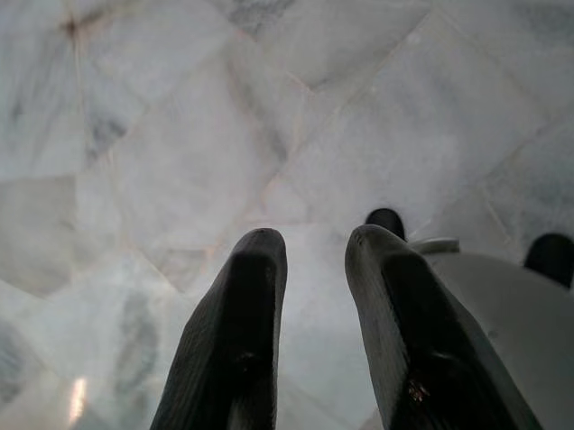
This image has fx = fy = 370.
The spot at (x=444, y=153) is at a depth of 62.5 centimetres.
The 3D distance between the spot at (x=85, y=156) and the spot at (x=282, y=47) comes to 47.5 centimetres.
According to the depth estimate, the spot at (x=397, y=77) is 64.0 centimetres from the camera.
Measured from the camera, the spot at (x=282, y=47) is 68.2 centimetres away.
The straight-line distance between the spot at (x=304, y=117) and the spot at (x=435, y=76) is 23.7 centimetres.
